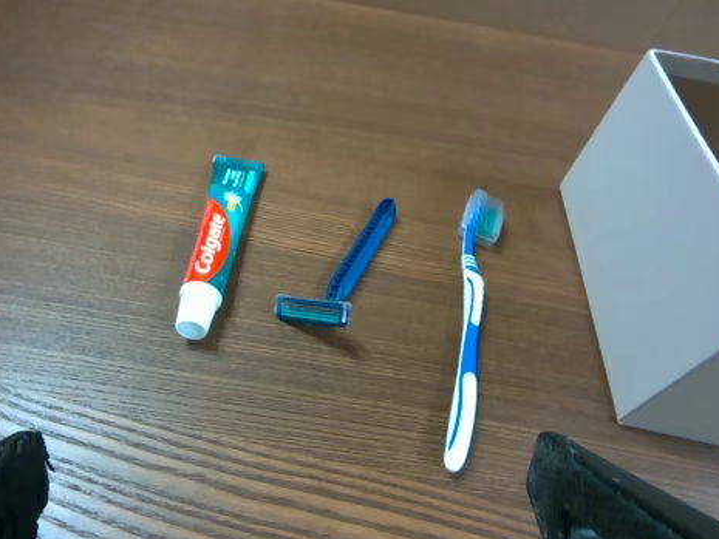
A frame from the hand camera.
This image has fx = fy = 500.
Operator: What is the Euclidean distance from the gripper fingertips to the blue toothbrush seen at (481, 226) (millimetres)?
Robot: 256 millimetres.
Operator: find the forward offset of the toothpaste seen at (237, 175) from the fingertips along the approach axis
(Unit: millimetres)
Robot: 248 millimetres.
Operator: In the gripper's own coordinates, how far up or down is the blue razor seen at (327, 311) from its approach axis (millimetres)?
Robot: Down by 56 millimetres.
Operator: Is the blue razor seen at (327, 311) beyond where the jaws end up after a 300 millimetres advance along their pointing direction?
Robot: No.
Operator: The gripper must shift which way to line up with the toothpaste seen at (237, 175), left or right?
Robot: Left.
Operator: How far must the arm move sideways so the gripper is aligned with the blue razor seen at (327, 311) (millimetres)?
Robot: Right by 18 millimetres.
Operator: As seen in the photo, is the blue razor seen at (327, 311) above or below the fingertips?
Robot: Above.
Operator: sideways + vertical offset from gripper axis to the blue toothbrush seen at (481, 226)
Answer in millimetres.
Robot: Right by 118 millimetres / down by 36 millimetres.
